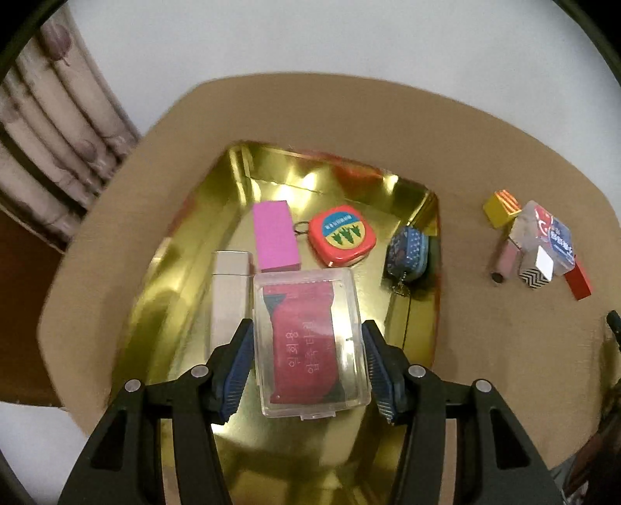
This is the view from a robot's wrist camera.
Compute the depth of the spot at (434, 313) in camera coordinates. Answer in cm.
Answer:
13.4 centimeters
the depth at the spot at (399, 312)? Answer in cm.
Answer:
17.6 centimeters
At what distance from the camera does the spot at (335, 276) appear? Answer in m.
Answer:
0.124 meters
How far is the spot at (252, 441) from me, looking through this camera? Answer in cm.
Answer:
13.9 centimeters
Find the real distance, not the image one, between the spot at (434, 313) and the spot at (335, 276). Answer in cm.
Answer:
7.0 centimeters
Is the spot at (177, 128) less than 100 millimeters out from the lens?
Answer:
No
